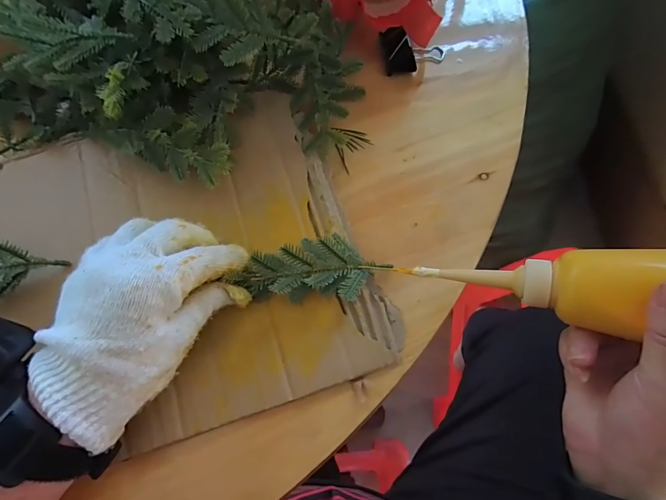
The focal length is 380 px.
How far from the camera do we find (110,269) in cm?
21.3

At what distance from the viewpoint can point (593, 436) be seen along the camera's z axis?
0.735 ft

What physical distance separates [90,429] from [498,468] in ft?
1.137

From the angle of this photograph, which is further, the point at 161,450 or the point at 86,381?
the point at 161,450

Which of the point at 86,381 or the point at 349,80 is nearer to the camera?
the point at 86,381

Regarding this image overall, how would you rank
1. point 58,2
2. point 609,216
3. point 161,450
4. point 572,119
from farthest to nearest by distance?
point 609,216, point 572,119, point 58,2, point 161,450

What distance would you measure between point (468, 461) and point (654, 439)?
226 mm

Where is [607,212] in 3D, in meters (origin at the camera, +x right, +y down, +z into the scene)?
(0.740, -0.100, 1.011)

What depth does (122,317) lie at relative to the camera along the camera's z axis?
7.91 inches

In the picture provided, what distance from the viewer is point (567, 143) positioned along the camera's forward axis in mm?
856

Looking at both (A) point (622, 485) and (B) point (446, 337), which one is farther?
(B) point (446, 337)

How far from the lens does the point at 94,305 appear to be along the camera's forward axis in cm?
20.3

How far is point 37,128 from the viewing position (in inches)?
12.03

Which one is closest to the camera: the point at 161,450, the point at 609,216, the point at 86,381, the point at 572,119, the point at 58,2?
the point at 86,381

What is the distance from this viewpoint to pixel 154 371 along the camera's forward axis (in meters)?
0.215

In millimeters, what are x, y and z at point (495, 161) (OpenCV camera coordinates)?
(144, -79, 334)

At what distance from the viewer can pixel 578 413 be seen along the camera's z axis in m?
0.235

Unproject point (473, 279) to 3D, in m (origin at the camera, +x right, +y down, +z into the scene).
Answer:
(0.096, 0.020, 0.256)

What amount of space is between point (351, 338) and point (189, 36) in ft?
0.793

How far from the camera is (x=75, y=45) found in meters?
0.260

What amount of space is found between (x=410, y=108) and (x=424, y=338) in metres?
0.213

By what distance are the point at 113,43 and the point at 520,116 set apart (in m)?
0.341

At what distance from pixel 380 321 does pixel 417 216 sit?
0.095 m
